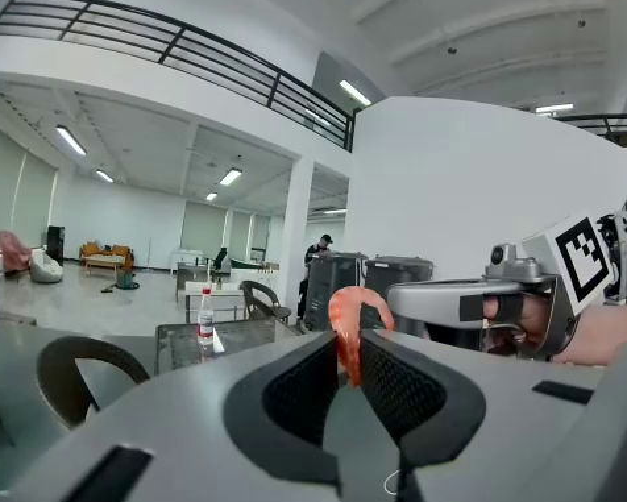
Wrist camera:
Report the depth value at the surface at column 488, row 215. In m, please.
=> 1.51
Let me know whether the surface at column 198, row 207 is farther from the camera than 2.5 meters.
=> Yes
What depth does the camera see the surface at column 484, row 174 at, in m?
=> 1.52
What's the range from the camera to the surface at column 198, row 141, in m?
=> 2.69
